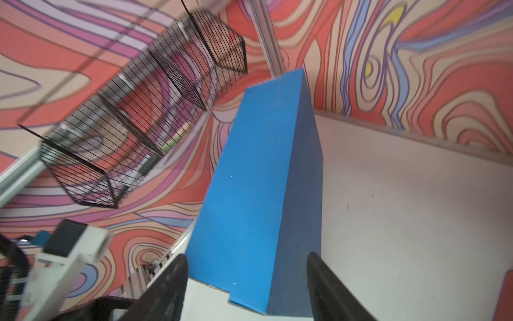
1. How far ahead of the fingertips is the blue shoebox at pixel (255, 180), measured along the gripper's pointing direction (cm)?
10.2
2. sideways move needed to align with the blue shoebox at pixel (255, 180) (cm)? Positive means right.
0.6
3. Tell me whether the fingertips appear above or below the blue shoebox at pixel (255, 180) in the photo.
below
